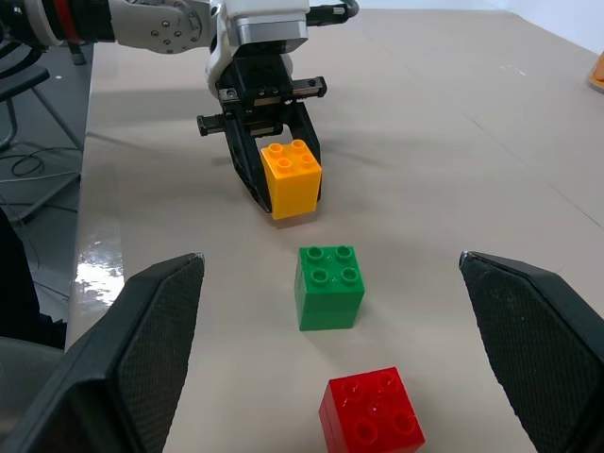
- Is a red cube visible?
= yes
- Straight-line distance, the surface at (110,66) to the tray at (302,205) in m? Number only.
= not in view
